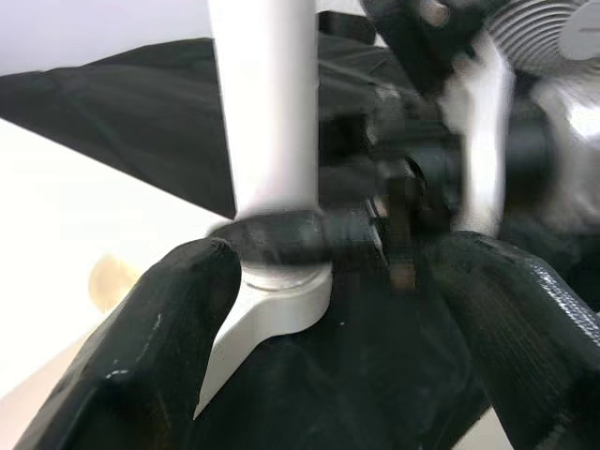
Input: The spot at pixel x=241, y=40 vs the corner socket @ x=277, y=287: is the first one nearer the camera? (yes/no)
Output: yes
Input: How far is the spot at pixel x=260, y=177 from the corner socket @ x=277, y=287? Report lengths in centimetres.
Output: Best guess: 6.2 cm.
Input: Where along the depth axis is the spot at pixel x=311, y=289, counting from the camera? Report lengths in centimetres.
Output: Looks like 20.5 cm.
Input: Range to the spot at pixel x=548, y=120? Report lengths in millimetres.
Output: Depth: 130 mm.
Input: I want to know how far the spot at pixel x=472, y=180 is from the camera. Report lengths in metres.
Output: About 0.130 m.
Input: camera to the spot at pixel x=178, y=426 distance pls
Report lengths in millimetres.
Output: Somewhere near 64 mm.
